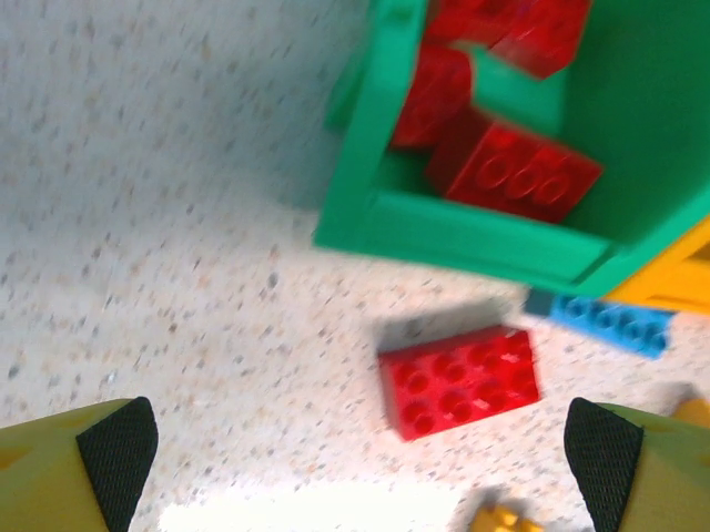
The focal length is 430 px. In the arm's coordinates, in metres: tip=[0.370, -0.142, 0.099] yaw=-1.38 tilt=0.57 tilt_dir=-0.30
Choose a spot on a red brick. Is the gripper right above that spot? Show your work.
Red brick: pixel (457, 380)
Spot straight below the gripper: (300, 355)
Error right in the picture ≈ 0.058 m
Error up in the picture ≈ -0.008 m
Picture right, in the arm's axes = (cos(yaw), sin(yaw)) = (cos(-1.38), sin(-1.38)) = (0.190, -0.982)
Picture up, in the arm's axes = (-sin(yaw), cos(yaw)) = (0.982, 0.190)
Move = error right × picture right + error up × picture up = 0.058 × (0.190, -0.982) + (-0.008) × (0.982, 0.190) = (0.003, -0.058) m
New position = tip + move = (0.370, -0.142) + (0.003, -0.058) = (0.373, -0.200) m
Length of the move = √(0.003² + (-0.058)²) = 0.058 m
Lined up (within 0.02 m)? 0.058 ≥ 0.02, so no
